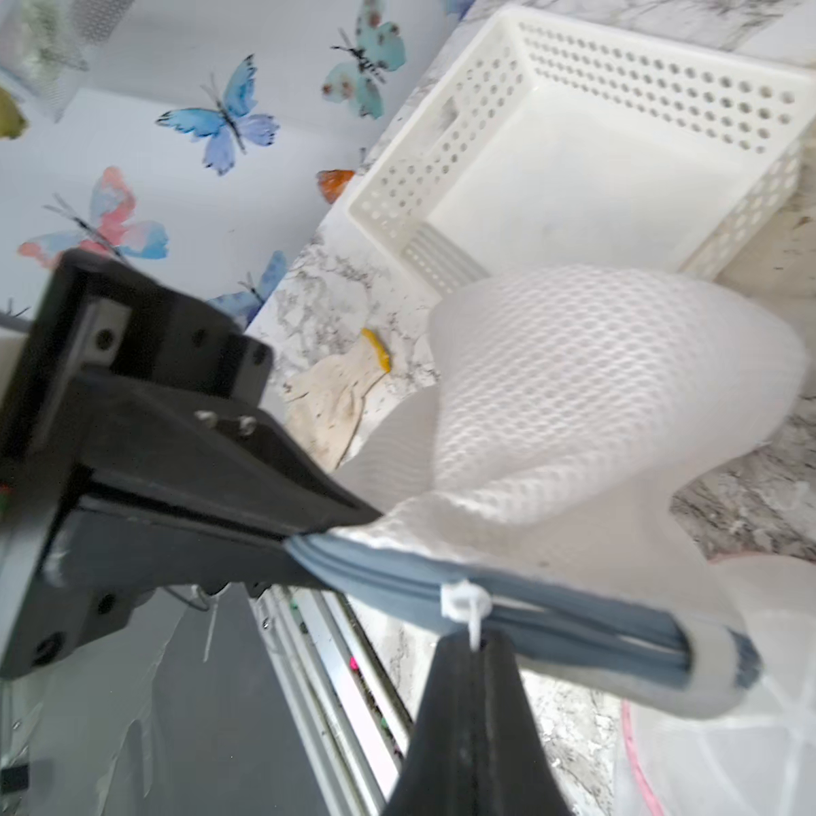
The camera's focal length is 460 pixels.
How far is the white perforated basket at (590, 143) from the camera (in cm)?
42.4
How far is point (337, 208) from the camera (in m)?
0.654
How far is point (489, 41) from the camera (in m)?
0.463
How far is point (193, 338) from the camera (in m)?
0.133
